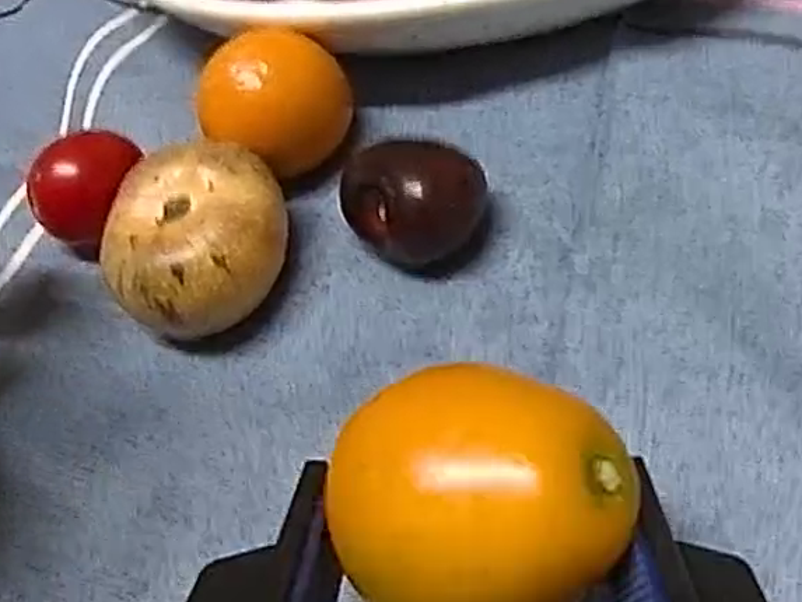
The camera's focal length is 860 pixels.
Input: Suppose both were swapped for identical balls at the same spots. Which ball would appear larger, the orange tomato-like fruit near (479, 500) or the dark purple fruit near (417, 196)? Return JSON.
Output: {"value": "the orange tomato-like fruit"}
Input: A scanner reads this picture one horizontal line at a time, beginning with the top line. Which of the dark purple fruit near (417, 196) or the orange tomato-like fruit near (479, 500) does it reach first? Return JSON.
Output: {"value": "the dark purple fruit"}
